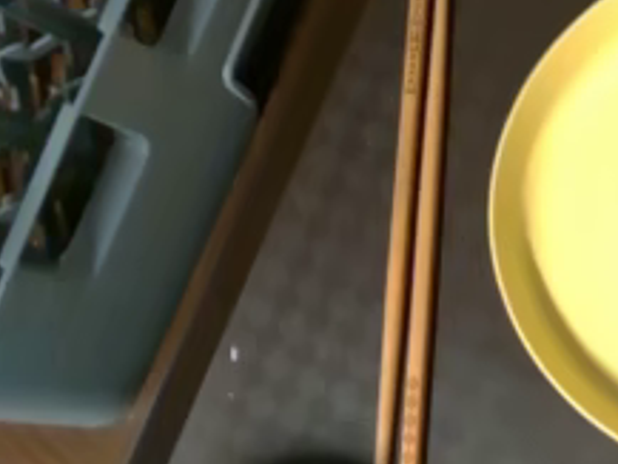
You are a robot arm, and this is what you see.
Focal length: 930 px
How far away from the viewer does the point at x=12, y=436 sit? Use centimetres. 45.7 centimetres
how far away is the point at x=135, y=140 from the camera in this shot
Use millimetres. 372 millimetres
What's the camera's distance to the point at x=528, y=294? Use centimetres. 34.0 centimetres
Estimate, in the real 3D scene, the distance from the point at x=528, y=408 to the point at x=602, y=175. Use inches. 3.6 inches
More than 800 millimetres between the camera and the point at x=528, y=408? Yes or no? No
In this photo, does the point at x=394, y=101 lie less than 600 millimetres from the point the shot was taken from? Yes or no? Yes
